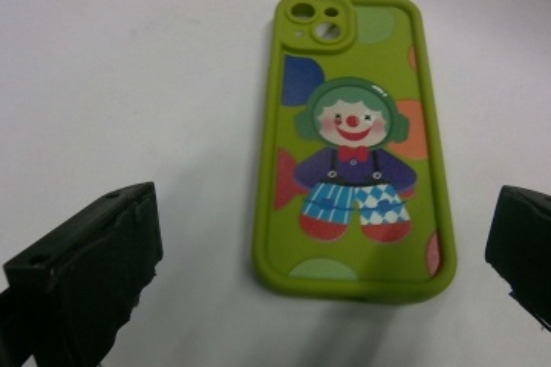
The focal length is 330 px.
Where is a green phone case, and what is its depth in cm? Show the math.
Pixel: (354, 239)
Opposite edges: (262, 151), (440, 151)
Apparent size = 440 - 262 = 178 px
Real size ≈ 7.4 cm
Depth = focal length · real size / apparent size = 330 · 7.4 / 178 = 13.7 cm
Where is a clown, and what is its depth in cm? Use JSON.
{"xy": [354, 176], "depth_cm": 13.5}
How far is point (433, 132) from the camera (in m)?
0.143
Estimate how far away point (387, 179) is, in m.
0.135
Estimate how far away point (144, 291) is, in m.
0.129
